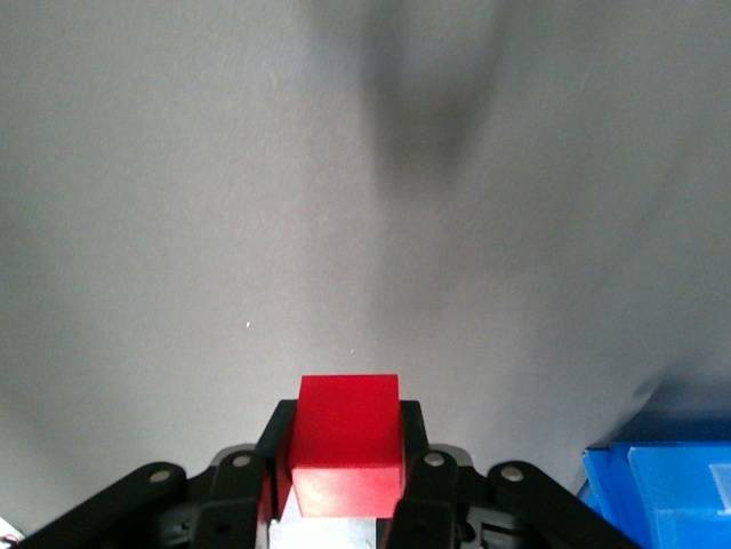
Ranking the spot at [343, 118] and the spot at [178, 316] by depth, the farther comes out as the spot at [178, 316].
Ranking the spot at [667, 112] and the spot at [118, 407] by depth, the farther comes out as the spot at [118, 407].
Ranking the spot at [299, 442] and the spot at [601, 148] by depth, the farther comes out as the spot at [601, 148].
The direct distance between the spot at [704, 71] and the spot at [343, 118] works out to 6.1 inches.
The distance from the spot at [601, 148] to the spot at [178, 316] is 10.1 inches.
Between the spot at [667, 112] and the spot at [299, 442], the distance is 8.2 inches.
